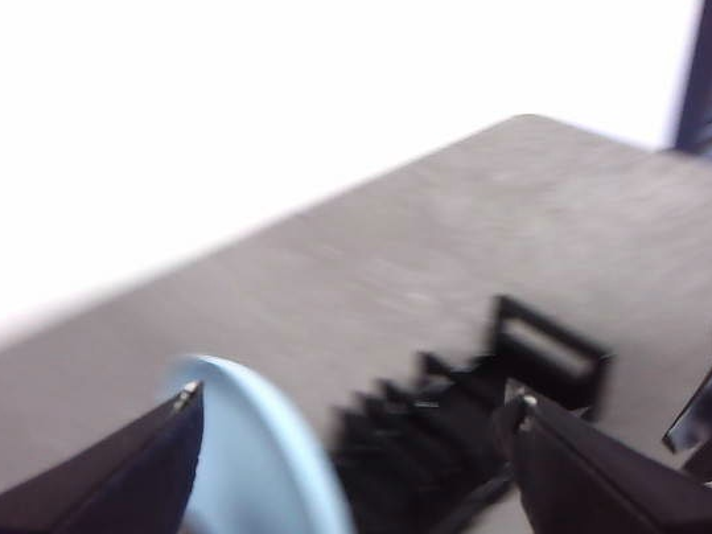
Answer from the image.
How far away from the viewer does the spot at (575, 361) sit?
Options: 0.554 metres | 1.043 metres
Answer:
0.554 metres
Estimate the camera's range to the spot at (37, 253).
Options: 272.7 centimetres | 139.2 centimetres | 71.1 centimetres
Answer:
71.1 centimetres
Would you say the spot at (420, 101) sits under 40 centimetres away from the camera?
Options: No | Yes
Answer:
No
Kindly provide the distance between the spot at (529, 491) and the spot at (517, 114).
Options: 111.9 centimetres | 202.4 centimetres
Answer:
111.9 centimetres
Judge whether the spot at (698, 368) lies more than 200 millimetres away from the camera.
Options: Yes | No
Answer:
Yes
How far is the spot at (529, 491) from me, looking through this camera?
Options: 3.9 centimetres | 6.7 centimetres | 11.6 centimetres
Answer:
11.6 centimetres
